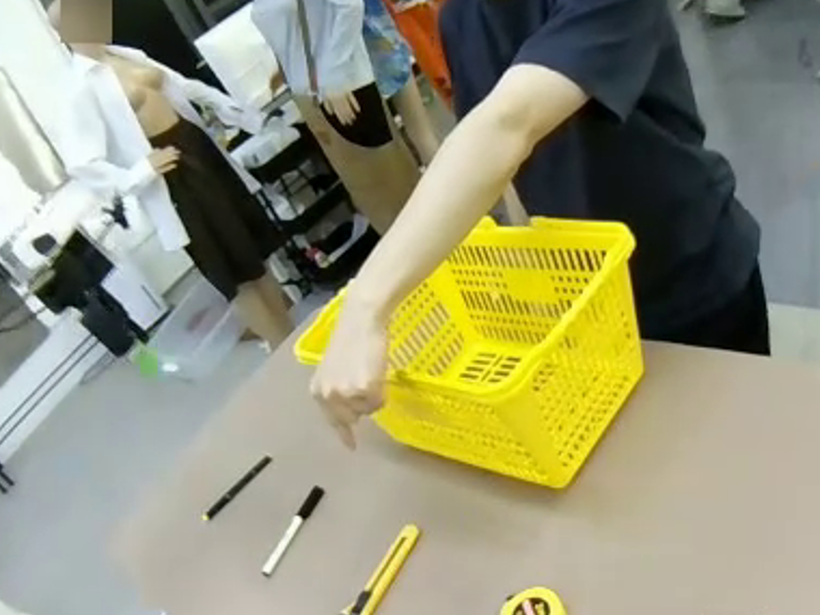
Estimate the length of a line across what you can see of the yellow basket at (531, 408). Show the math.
Real size ≈ 28.6 cm
Edge pixels: (496, 471), (537, 219)
Size in pixels = √((537 − 496)² + (471 − 219)²) = 255 px
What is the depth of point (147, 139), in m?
2.19
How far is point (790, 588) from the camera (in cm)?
64.1
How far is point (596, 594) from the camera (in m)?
0.72
